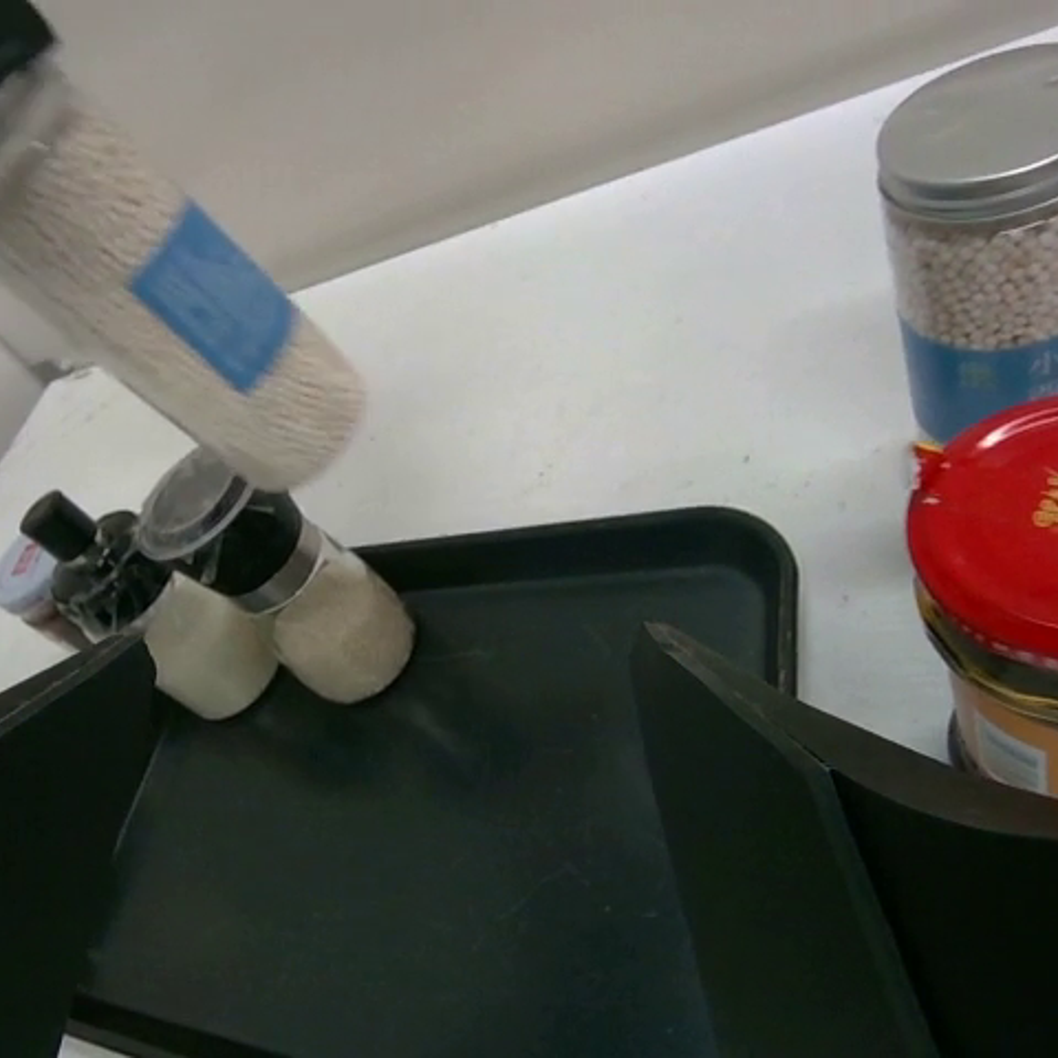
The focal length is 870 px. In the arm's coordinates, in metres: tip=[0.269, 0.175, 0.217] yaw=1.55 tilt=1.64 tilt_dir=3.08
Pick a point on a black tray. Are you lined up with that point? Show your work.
Black tray: at (422, 871)
Going straight down, the gripper lands at: (719, 977)
Error right in the image ≈ -0.105 m
Error up in the image ≈ 0.057 m
Image right, in the arm's axes = (cos(yaw), sin(yaw)) = (cos(1.55), sin(1.55)) = (0.021, 1.000)
Image up, in the arm's axes = (-sin(yaw), cos(yaw)) = (-1.000, 0.021)
Move = error right × image right + error up × image up = -0.105 × (0.021, 1.000) + 0.057 × (-1.000, 0.021) = (-0.059, -0.104) m
Target = tip + move = (0.269, 0.175) + (-0.059, -0.104) = (0.210, 0.071) m
Length of the move = √((-0.059)² + (-0.104)²) = 0.120 m
Lined up (within 0.02 m)? 0.120 ≥ 0.02, so no
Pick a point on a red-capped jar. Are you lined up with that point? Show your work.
Red-capped jar: at (1015, 508)
Going straight down, the gripper lands at: (719, 977)
Error right in the image ≈ 0.109 m
Error up in the image ≈ 0.035 m
Image right, in the arm's axes = (cos(yaw), sin(yaw)) = (cos(1.55), sin(1.55)) = (0.021, 1.000)
Image up, in the arm's axes = (-sin(yaw), cos(yaw)) = (-1.000, 0.021)
Move = error right × image right + error up × image up = 0.109 × (0.021, 1.000) + 0.035 × (-1.000, 0.021) = (-0.033, 0.110) m
Target = tip + move = (0.269, 0.175) + (-0.033, 0.110) = (0.236, 0.285) m
Length of the move = √((-0.033)² + 0.110²) = 0.115 m
Lined up (within 0.02 m)? 0.115 ≥ 0.02, so no
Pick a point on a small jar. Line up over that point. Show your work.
Small jar: at (342, 629)
Going straight down, the gripper lands at: (719, 977)
Error right in the image ≈ -0.116 m
Error up in the image ≈ 0.152 m
Image right, in the arm's axes = (cos(yaw), sin(yaw)) = (cos(1.55), sin(1.55)) = (0.021, 1.000)
Image up, in the arm's axes = (-sin(yaw), cos(yaw)) = (-1.000, 0.021)
Move = error right × image right + error up × image up = -0.116 × (0.021, 1.000) + 0.152 × (-1.000, 0.021) = (-0.154, -0.113) m
Target = tip + move = (0.269, 0.175) + (-0.154, -0.113) = (0.115, 0.062) m
Length of the move = √((-0.154)² + (-0.113)²) = 0.191 m
Lined up already (within 0.02 m)? 0.191 ≥ 0.02, so no
